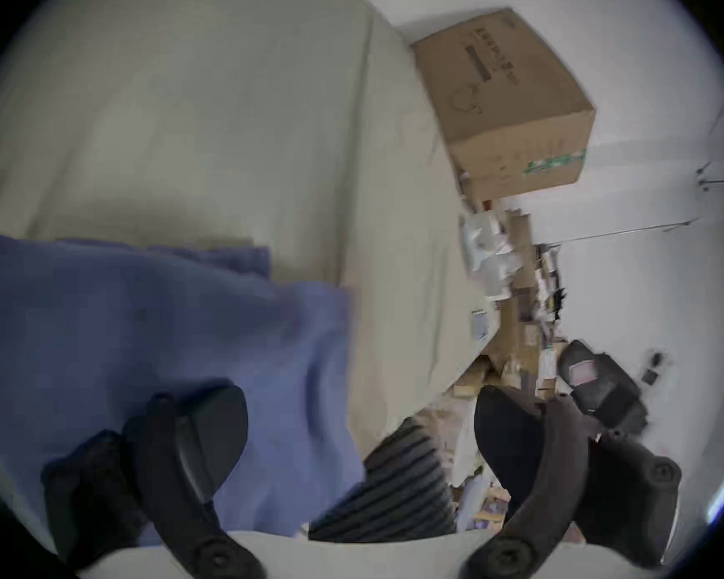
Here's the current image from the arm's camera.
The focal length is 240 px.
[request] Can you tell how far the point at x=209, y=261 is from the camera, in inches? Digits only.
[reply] 4.5
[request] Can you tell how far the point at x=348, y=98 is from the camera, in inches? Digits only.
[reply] 9.8
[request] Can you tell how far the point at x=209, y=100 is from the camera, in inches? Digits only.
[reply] 4.1
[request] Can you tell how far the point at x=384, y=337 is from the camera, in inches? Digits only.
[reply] 10.9
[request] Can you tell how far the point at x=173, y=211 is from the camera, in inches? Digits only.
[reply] 3.9
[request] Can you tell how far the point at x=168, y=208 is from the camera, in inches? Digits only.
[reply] 3.8
